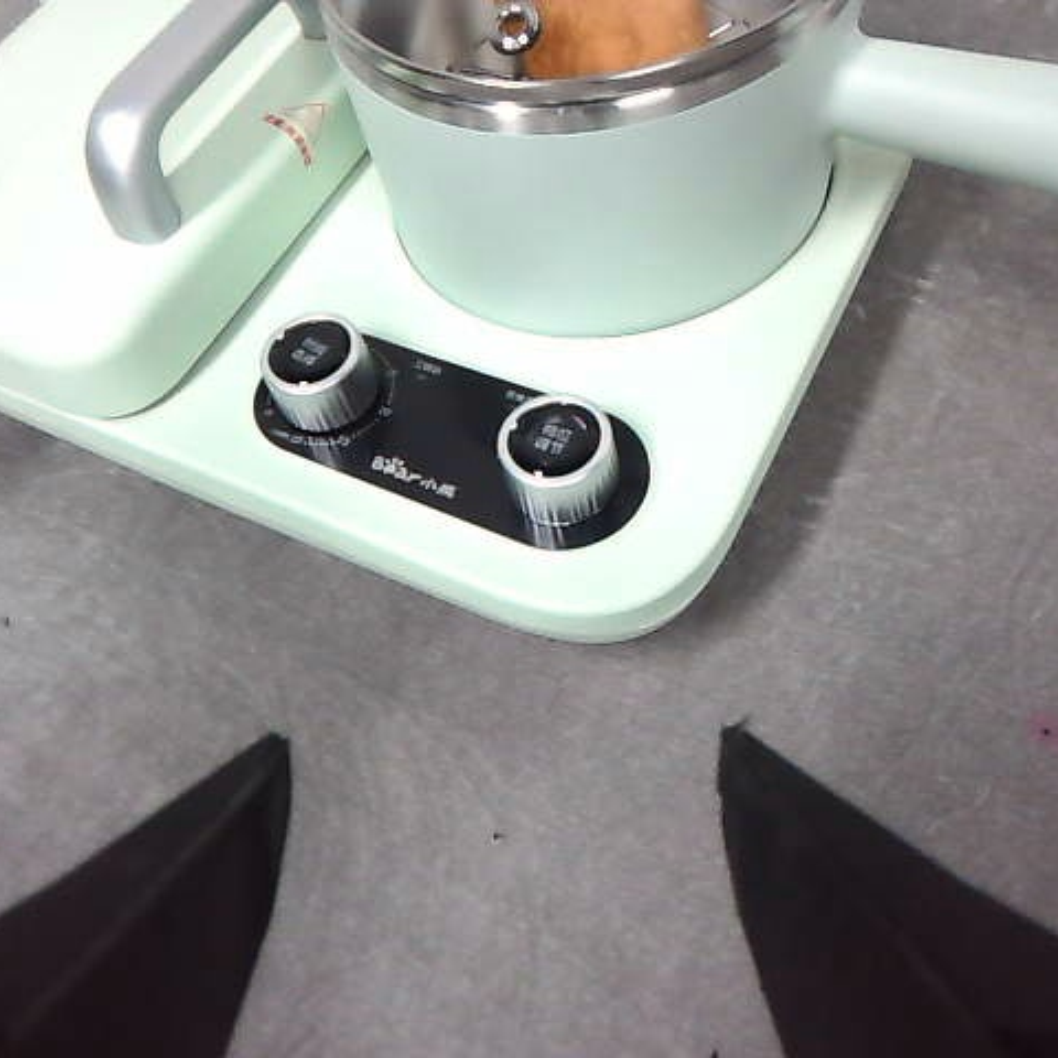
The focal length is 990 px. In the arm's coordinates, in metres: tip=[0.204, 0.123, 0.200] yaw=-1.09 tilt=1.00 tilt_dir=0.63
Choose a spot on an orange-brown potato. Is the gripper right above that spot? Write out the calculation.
Orange-brown potato: at (591, 34)
Going straight down, the gripper lands at: (641, 1019)
Gap right in the image ≈ 0.016 m (measured parallel to the ground, though from here the point appears left of the landing spot)
Gap up in the image ≈ 0.226 m
Image right, in the arm's axes = (cos(yaw), sin(yaw)) = (cos(-1.09), sin(-1.09)) = (0.462, -0.887)
Image up, in the arm's axes = (-sin(yaw), cos(yaw)) = (0.887, 0.462)
Move = gap right * image right + gap up * image up = 0.016 * (0.462, -0.887) + 0.226 * (0.887, 0.462) = (0.208, 0.090) m
Target = tip + move = (0.204, 0.123) + (0.208, 0.090) = (0.412, 0.213) m
Distance to move = sqrt(0.208^2 + 0.090^2) = 0.227 m
Lined up (within 0.02 m)? 0.227 >= 0.02, so no
